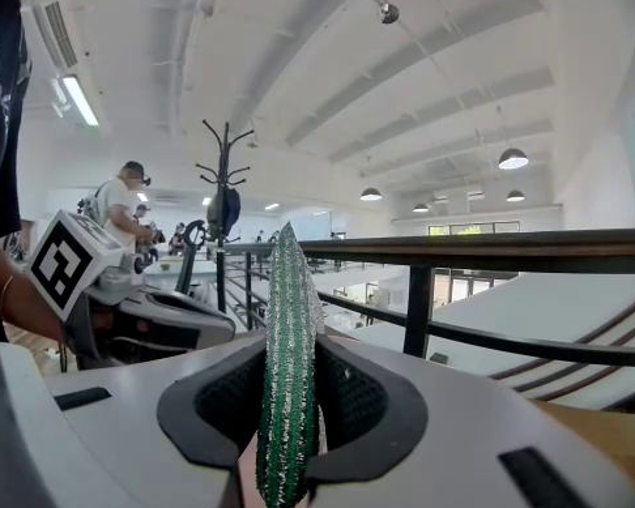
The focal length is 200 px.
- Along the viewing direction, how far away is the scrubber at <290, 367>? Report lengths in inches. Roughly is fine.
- 3 in
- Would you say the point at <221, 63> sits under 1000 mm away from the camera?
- no
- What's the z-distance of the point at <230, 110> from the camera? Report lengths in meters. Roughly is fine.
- 3.05 m
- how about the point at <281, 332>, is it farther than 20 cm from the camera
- no
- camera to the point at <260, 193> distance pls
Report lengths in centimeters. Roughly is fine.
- 429 cm
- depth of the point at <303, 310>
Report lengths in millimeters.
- 101 mm
